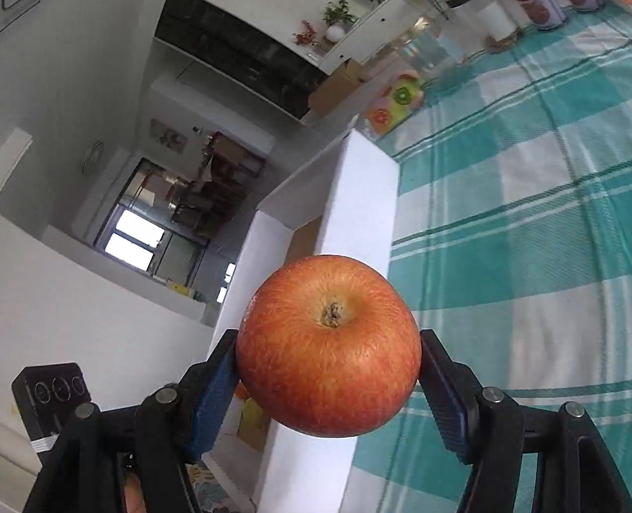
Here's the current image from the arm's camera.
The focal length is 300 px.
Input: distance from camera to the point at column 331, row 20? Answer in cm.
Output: 223.9 cm
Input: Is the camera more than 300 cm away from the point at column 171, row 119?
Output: yes
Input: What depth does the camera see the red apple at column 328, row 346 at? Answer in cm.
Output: 8.3 cm
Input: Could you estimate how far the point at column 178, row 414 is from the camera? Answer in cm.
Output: 6.6 cm
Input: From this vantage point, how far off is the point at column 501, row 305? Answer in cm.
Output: 22.1 cm
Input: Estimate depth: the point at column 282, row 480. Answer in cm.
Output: 22.3 cm
